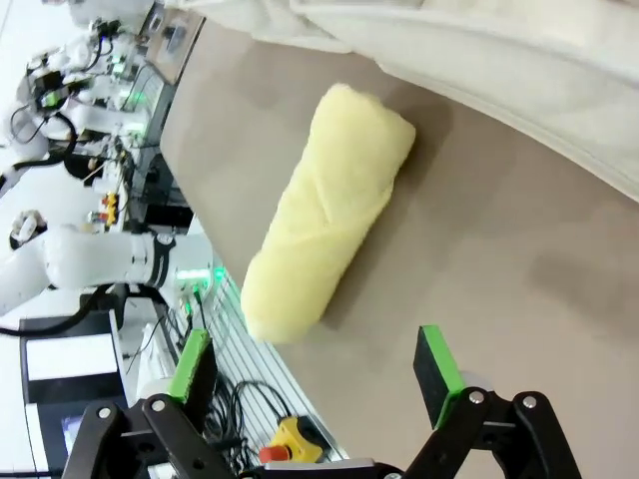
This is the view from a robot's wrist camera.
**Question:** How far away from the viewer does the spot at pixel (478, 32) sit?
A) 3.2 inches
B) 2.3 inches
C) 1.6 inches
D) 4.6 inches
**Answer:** D

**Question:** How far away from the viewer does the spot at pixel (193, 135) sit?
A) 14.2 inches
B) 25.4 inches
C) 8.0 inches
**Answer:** B

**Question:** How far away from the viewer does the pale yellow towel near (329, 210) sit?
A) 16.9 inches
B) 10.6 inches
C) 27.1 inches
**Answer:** B

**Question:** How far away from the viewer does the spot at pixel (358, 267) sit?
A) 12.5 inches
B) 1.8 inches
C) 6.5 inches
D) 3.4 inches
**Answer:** A

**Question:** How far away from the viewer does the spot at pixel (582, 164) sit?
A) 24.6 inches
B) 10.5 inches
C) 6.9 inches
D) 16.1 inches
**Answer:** C

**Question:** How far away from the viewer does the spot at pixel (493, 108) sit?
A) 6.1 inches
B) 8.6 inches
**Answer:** B

